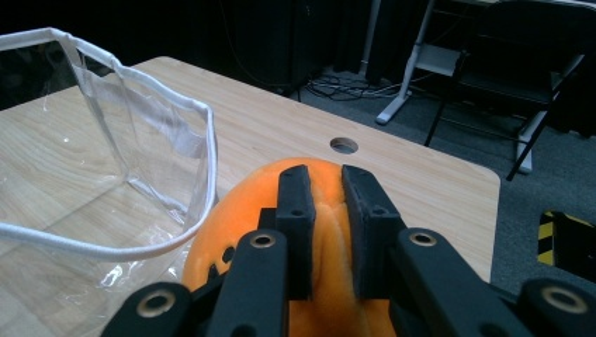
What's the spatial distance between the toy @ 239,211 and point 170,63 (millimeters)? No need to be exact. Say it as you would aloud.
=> seven hundred thirty-nine millimetres
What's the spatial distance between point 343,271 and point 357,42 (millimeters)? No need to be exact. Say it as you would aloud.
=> two thousand three hundred eleven millimetres
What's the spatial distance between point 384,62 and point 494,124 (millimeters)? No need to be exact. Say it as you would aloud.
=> seven hundred ninety-two millimetres
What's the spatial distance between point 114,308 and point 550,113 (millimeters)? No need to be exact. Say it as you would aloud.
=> one thousand six hundred sixty-one millimetres
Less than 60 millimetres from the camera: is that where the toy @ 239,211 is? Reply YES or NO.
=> NO
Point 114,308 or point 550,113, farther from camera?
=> point 550,113
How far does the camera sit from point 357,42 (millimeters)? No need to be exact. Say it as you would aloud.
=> two thousand one hundred sixty-one millimetres
